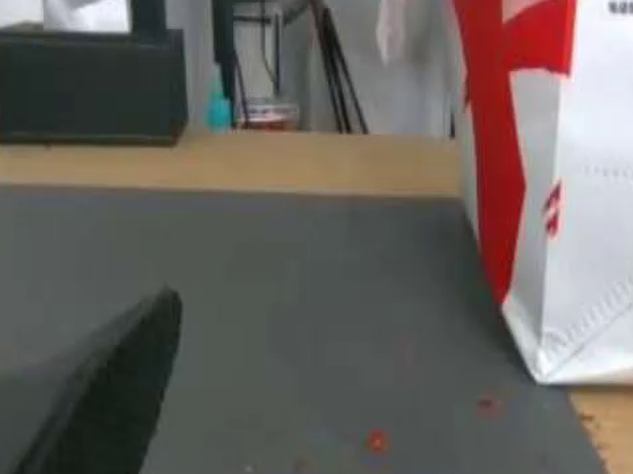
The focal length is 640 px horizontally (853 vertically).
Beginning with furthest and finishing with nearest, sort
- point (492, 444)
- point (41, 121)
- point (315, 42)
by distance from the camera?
point (315, 42) → point (41, 121) → point (492, 444)

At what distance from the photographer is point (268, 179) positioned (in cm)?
69.7

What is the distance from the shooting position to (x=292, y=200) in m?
0.631

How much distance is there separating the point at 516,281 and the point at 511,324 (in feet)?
0.066

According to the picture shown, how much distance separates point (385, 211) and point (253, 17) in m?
1.436

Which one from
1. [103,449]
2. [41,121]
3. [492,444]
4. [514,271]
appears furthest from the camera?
[41,121]

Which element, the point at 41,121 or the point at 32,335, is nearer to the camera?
the point at 32,335

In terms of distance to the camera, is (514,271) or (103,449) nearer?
(103,449)

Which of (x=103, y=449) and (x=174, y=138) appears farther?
(x=174, y=138)

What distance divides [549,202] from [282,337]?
6.62 inches

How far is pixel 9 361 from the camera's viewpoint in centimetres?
36.6

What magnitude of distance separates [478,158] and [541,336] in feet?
0.309

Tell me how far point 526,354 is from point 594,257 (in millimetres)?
57

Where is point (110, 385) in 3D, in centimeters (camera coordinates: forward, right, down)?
(9.8, -3.0, 1.7)

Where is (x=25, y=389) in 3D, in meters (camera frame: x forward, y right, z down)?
(0.092, -0.040, 0.016)

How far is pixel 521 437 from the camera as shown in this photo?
0.302m

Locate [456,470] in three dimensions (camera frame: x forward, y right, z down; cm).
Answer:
(28.2, 6.5, 8.0)

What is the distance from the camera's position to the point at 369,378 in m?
0.351

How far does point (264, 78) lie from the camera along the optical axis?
6.535 ft

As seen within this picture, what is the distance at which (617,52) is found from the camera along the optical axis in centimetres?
30.0

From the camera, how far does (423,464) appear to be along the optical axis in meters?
0.287

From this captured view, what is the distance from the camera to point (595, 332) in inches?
12.91

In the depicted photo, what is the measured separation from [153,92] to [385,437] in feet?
1.880
